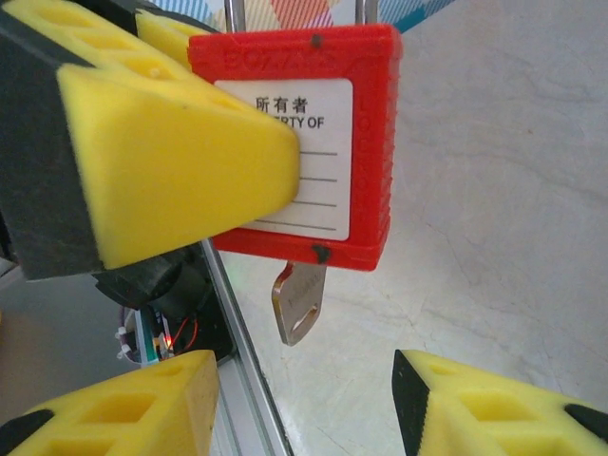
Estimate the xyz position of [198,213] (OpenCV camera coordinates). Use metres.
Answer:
(-0.019, -0.003, 0.068)

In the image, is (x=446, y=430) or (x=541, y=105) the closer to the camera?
(x=446, y=430)

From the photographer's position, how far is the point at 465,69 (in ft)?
1.703

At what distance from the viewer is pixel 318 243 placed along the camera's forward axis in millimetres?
76

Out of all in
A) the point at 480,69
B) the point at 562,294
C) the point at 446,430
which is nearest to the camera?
the point at 446,430

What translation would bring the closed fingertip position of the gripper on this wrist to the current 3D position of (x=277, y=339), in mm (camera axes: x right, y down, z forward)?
(-24, 81, 299)

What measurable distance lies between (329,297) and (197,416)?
32.6cm

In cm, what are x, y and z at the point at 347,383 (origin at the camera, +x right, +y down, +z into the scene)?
(4.4, 14.1, 34.0)

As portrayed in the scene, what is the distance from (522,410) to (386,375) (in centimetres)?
28.7

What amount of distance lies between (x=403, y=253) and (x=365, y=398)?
15.0cm

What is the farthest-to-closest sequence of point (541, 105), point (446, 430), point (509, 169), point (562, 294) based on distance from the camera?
1. point (541, 105)
2. point (509, 169)
3. point (562, 294)
4. point (446, 430)

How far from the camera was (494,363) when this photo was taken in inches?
12.05

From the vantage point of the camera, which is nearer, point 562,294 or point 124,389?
point 124,389

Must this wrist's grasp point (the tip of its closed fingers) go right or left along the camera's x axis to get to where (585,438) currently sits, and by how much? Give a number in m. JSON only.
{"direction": "right", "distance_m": 0.041}

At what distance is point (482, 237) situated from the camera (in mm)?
371

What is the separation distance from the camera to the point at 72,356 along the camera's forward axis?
487 mm

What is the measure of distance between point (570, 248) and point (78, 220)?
1.283 ft

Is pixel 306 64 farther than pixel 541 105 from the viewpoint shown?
No

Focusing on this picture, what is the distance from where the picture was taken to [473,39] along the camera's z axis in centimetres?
55.0

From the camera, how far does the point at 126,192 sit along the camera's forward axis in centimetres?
6.3

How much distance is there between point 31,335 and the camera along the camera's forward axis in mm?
539

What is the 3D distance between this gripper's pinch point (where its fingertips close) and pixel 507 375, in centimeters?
27.6

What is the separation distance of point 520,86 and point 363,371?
15.70 inches

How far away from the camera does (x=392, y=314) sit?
0.361 meters

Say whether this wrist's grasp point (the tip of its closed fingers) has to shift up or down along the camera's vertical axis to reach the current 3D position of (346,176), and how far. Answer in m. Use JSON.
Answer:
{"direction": "up", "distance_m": 0.045}

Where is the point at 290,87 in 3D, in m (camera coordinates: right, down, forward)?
(-0.002, -0.025, 0.067)

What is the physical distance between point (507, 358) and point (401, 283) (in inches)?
4.41
